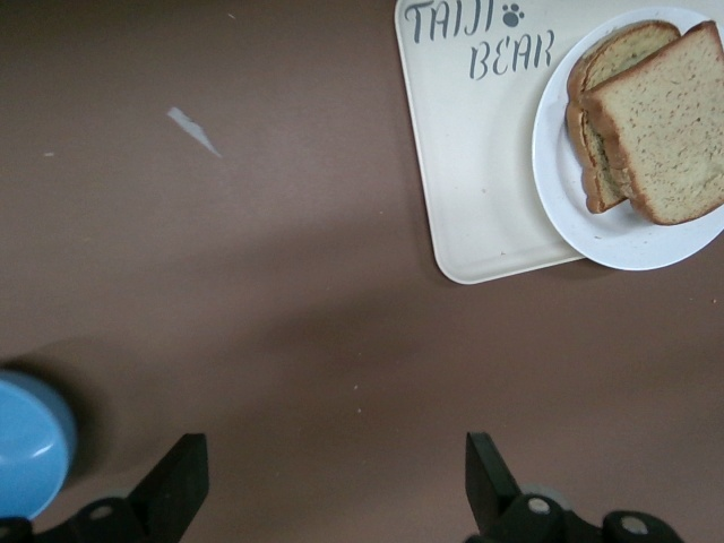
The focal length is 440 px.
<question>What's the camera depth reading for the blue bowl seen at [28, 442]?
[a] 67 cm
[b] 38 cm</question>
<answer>b</answer>
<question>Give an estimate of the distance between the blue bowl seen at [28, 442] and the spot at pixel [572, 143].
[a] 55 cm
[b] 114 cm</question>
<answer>a</answer>
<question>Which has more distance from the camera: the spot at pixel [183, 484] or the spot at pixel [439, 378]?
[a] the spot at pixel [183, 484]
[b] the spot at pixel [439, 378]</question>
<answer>b</answer>
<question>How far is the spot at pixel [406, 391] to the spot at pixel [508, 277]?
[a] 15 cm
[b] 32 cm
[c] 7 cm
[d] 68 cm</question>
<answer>a</answer>
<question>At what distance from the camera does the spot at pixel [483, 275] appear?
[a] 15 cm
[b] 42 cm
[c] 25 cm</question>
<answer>b</answer>
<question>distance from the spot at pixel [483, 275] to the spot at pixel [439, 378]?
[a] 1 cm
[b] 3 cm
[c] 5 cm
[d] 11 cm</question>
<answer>d</answer>
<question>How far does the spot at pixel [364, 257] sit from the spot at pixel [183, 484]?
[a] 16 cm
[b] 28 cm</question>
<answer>b</answer>
